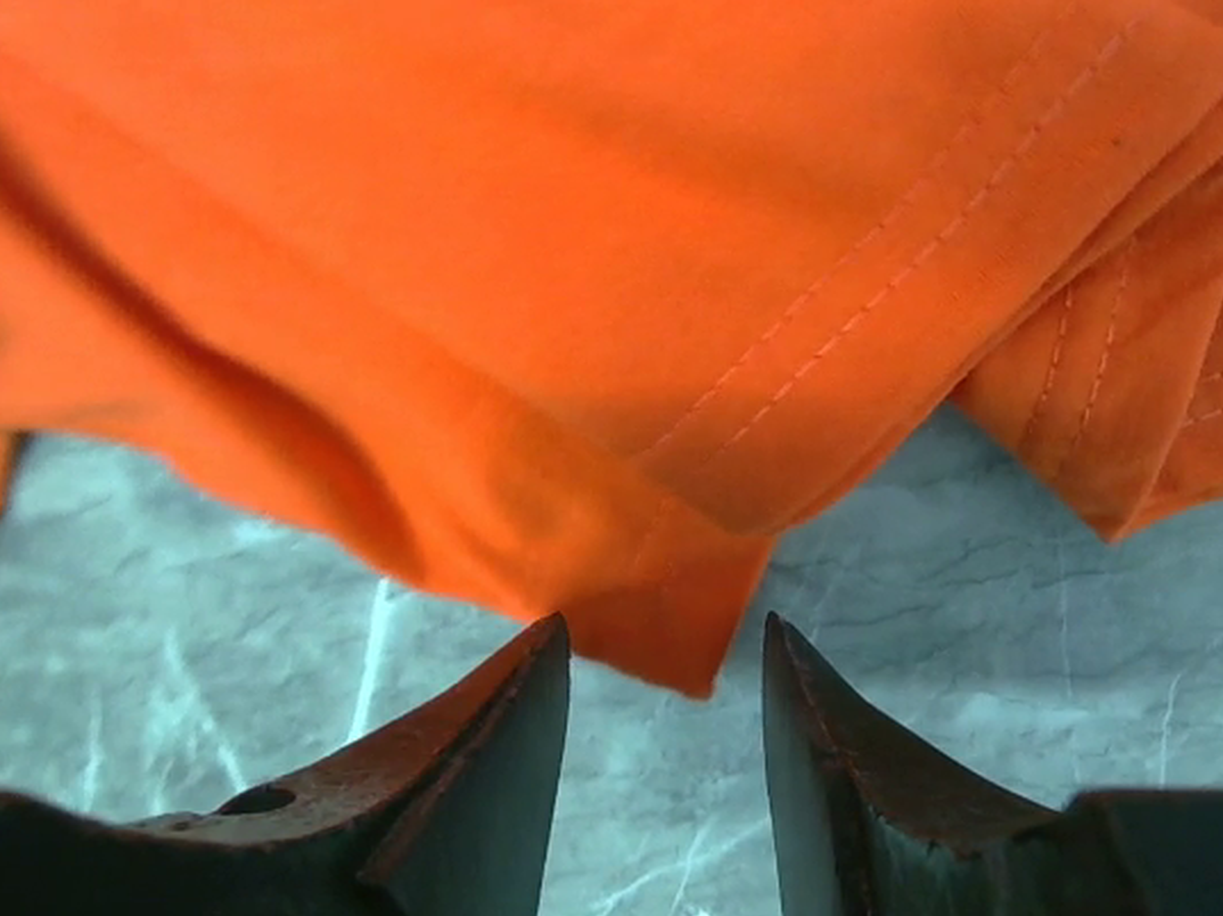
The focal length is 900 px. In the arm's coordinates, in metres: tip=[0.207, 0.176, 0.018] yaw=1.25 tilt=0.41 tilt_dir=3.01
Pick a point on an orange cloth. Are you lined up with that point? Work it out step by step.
Orange cloth: pixel (536, 297)
Where the gripper would land: (664, 638)
Offset right in the picture: about -0.012 m
Offset up in the picture: about 0.060 m
Picture right, in the arm's axes = (cos(yaw), sin(yaw)) = (cos(1.25), sin(1.25)) = (0.315, 0.949)
Picture up, in the arm's axes = (-sin(yaw), cos(yaw)) = (-0.949, 0.315)
Move = offset right * picture right + offset up * picture up = -0.012 * (0.315, 0.949) + 0.060 * (-0.949, 0.315) = (-0.061, 0.008) m
New position = tip + move = (0.207, 0.176) + (-0.061, 0.008) = (0.146, 0.184) m
Distance to move = sqrt((-0.061)^2 + 0.008^2) = 0.062 m
Lined up (within 0.02 m)? 0.062 >= 0.02, so no
